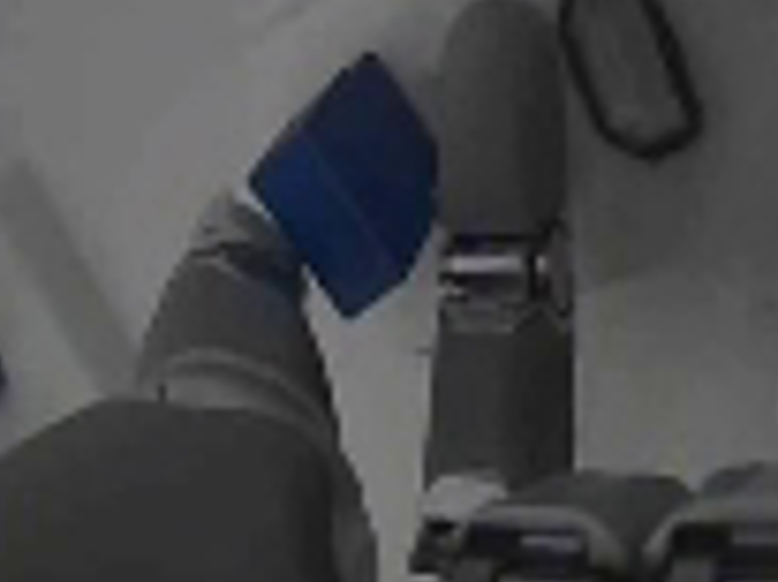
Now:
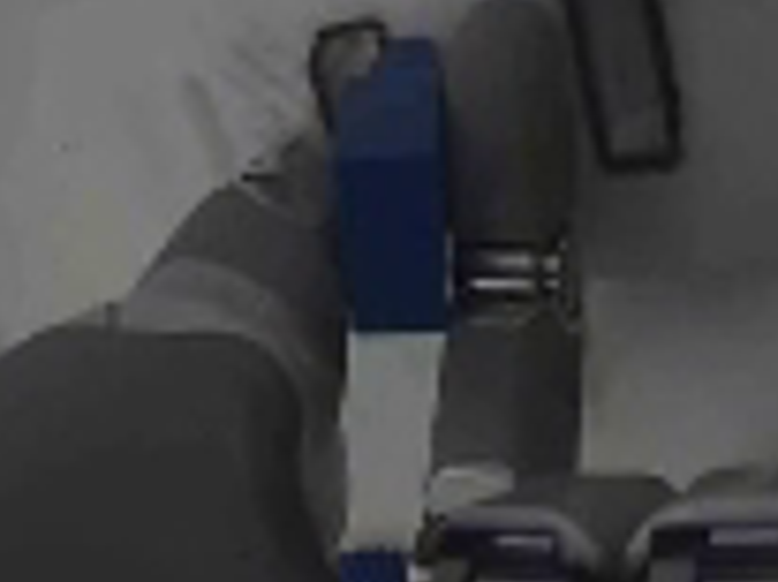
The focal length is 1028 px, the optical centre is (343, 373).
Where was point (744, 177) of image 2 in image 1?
out of view
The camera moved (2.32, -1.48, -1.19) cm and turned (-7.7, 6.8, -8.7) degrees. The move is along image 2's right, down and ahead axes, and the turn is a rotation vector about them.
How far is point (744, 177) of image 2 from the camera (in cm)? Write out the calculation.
Same point in image 1: out of view, so can't triangulate
Depth by eye ≈ 11.4 cm
